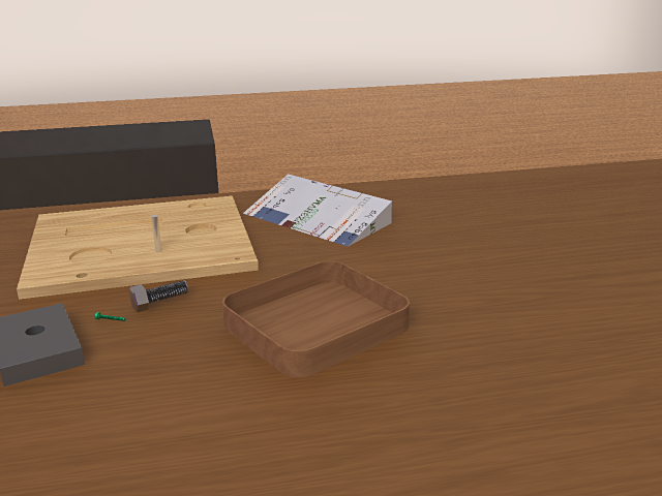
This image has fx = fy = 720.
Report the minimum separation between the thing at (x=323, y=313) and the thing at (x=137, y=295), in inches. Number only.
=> 2.0
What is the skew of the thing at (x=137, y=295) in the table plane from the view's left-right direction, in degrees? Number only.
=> 31
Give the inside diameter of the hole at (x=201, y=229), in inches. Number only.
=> 1.2
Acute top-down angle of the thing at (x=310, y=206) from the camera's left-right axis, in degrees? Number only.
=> 39
